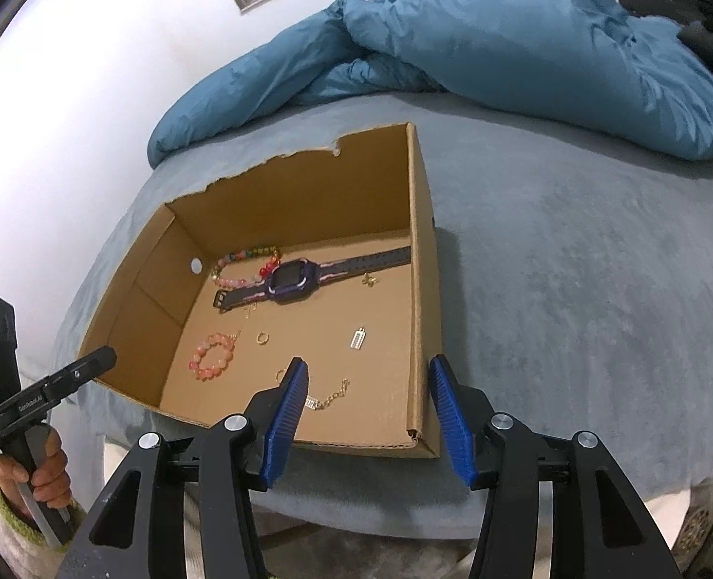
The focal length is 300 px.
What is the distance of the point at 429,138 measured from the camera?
0.378 m

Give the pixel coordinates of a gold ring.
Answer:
(262,338)

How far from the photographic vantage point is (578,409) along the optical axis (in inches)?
5.61

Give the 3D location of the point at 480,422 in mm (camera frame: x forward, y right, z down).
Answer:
(75, 36, 39)

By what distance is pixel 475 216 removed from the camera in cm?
27.0

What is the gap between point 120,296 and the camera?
0.777 ft

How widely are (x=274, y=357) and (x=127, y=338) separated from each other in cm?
16.5

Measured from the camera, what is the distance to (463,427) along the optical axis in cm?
7.4

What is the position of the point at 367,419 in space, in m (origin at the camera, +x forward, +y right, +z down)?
(0.194, 0.007, 0.090)

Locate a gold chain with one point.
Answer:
(332, 396)

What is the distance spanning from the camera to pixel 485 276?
0.230 meters

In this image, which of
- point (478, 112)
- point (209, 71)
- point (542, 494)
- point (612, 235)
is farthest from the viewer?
point (209, 71)

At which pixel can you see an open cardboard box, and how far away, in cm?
(422, 284), 13.2 cm

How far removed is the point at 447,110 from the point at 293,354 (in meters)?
0.445

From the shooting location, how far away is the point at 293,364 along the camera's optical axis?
10.9 centimetres

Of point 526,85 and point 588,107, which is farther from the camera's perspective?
point 526,85

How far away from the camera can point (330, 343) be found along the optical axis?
0.241 m

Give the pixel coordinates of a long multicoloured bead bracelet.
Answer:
(244, 265)

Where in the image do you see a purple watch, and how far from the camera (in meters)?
(295, 277), 0.279 meters

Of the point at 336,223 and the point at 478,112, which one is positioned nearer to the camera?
the point at 336,223

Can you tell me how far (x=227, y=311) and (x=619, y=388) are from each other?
14.31 inches

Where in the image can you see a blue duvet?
(507, 46)
